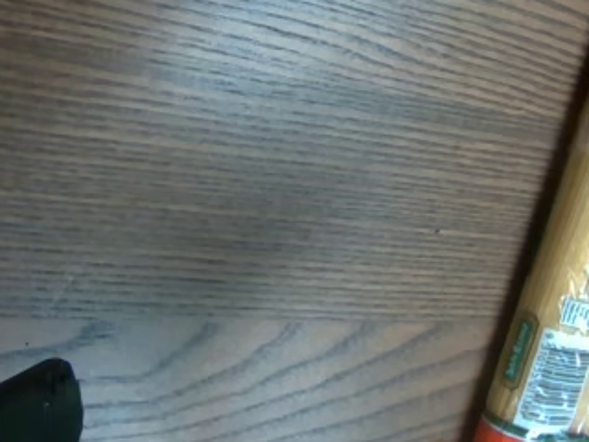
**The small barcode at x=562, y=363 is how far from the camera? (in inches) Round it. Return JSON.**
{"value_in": 10}

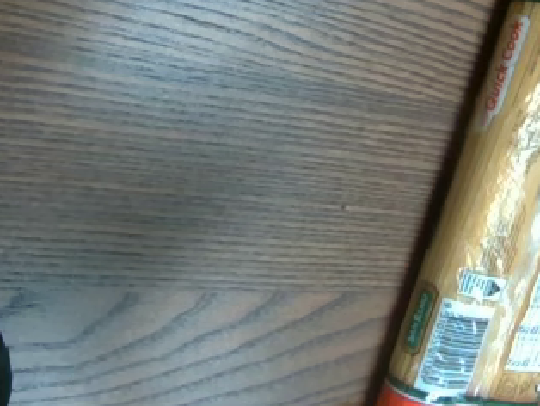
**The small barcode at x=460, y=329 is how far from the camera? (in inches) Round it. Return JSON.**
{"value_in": 10}

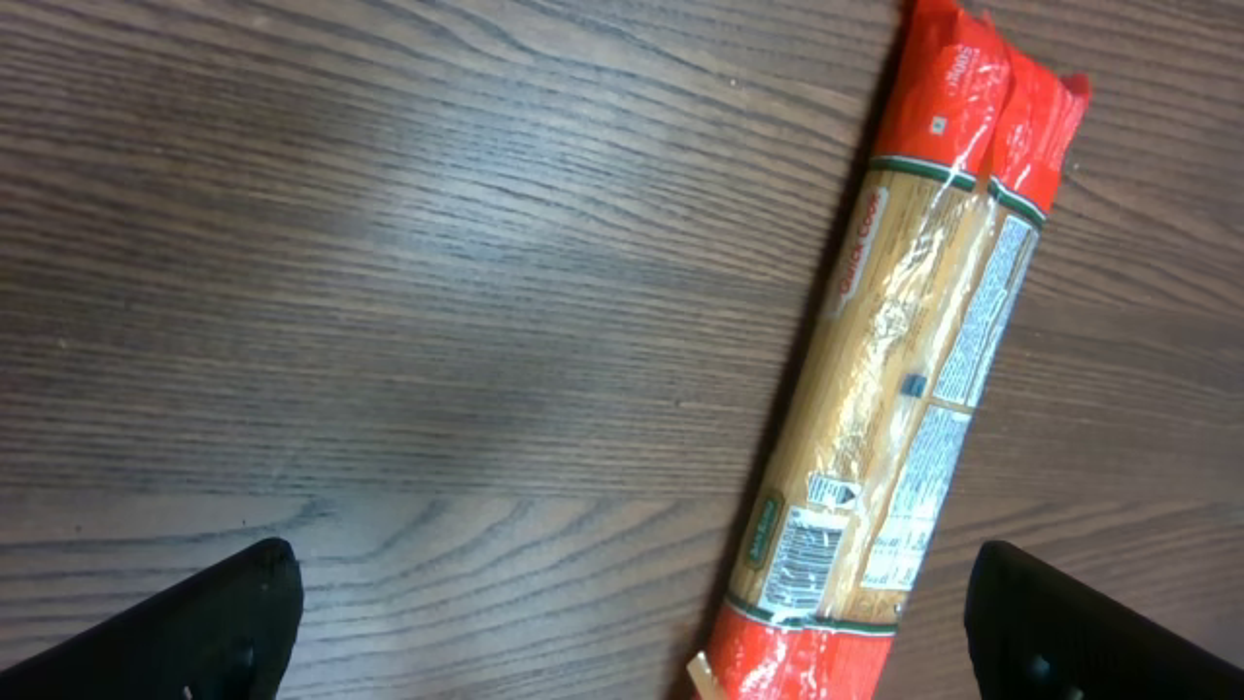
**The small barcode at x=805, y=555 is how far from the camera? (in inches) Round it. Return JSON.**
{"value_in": 10}

